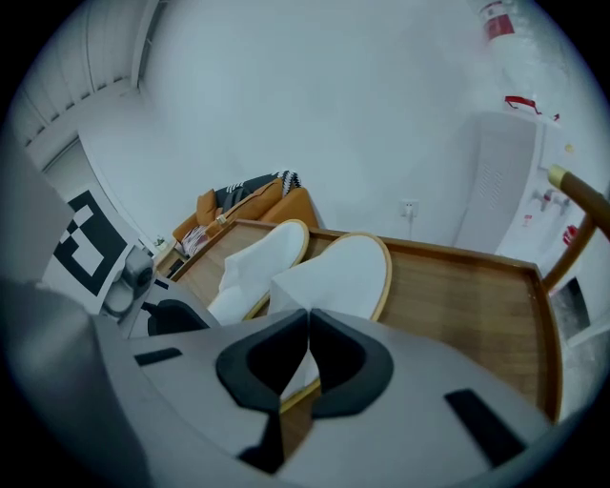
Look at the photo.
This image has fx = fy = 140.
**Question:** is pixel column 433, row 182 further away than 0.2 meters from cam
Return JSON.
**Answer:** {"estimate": true}

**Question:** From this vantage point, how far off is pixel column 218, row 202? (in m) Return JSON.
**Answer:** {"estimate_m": 1.397}

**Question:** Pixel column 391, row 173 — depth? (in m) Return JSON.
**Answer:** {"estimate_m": 0.562}

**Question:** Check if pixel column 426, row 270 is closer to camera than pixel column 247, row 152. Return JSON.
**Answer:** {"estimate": true}

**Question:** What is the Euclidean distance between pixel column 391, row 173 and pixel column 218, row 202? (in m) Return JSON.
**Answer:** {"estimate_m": 1.605}

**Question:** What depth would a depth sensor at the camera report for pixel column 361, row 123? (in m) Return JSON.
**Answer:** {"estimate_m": 0.475}

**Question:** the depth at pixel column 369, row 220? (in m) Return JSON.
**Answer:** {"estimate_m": 0.790}

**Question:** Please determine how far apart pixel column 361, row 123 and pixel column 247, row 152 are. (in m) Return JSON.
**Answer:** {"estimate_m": 0.798}

